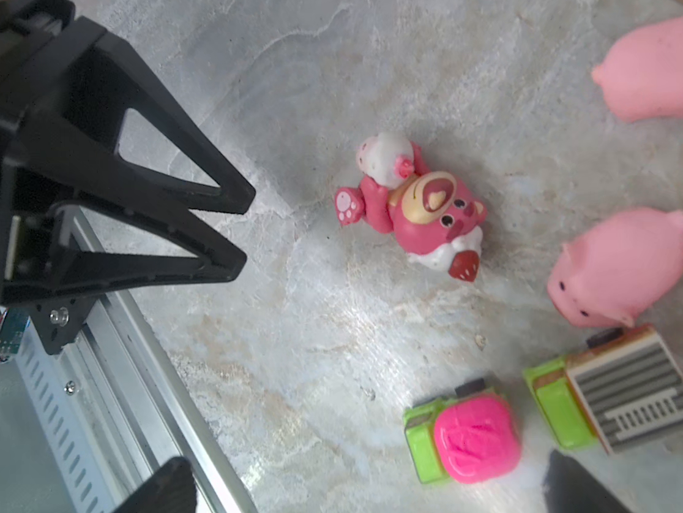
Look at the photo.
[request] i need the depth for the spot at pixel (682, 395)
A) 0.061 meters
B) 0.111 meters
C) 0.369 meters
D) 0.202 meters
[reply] B)
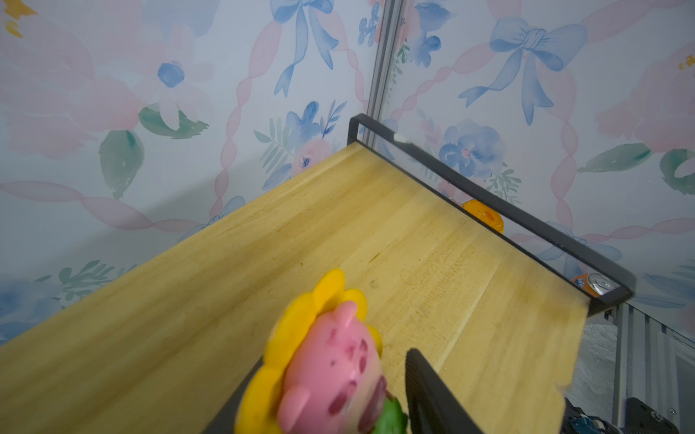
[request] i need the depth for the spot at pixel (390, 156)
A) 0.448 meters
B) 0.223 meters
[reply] B)
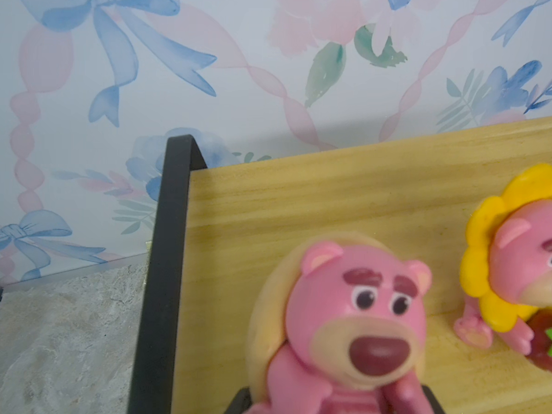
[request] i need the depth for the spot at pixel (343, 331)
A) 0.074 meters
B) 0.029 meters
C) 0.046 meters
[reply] A)
